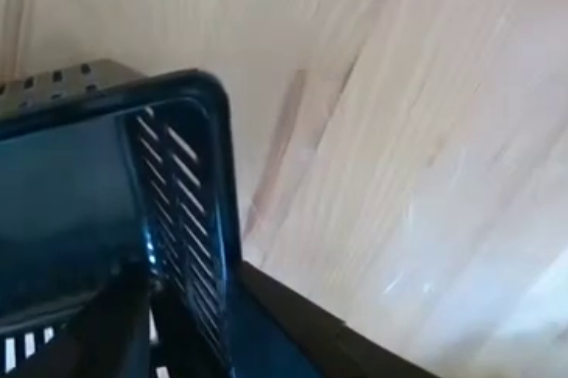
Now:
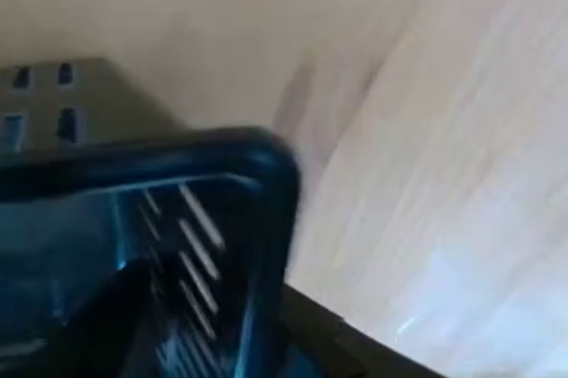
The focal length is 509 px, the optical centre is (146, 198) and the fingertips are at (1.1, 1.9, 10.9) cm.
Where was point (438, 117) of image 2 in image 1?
[394, 113]
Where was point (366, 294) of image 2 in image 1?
[355, 255]
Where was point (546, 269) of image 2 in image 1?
[502, 232]
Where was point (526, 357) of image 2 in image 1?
[497, 313]
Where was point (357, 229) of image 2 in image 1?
[342, 201]
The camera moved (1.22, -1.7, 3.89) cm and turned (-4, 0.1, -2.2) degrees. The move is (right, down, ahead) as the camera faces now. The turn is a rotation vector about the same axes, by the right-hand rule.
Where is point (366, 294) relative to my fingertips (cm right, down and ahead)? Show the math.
Same point in image 1: (355, 255)
Lens distortion: small
With the camera's turn undone = (355, 255) rotated by (4, -0.1, 2.2) degrees = (351, 227)
Disparity in y = 227 - 294 = -67 px
Pixels from centre = 227 - 198 = 29 px
Depth = (focal length * move down - pixels from centre * move ahead) / disparity = (509 * (-1.7) - 29 * 3.89) / (-67) = (-865.3 - 112.81) / (-67) = -978.11 / (-67) = 14.6 cm
Right of the camera = (x - centre x) * depth / focal length = (366 - 146) * 14.6 / 509 = 6.3 cm
Down from the camera = (y - centre y) * depth / focal length = (294 - 198) * 14.6 / 509 = 2.8 cm
Offset = (right, down, depth) - fingertips = (6.3, 2.8, 14.6) - (1.1, 1.9, 10.9) = (5.2, 0.9, 3.7) cm
Between the fingers? no
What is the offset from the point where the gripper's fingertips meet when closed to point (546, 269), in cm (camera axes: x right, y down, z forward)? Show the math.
Same point in image 1: (502, 232)
Lens distortion: small
With the camera's turn undone = (502, 232) rotated by (4, -0.1, 2.2) degrees = (499, 210)
Disparity in y = 210 - 269 = -59 px
Pixels from centre = 210 - 198 = 12 px
Depth = (focal length * move down - pixels from centre * move ahead) / disparity = (509 * (-1.7) - 12 * 3.89) / (-59) = (-865.3 - 46.68) / (-59) = -911.98 / (-59) = 15.5 cm
Right of the camera: about 12.4 cm
Down from the camera: about 2.2 cm
Offset = (right, down, depth) - fingertips = (12.4, 2.2, 15.5) - (1.1, 1.9, 10.9) = (11.3, 0.3, 4.6) cm
Between the fingers? no
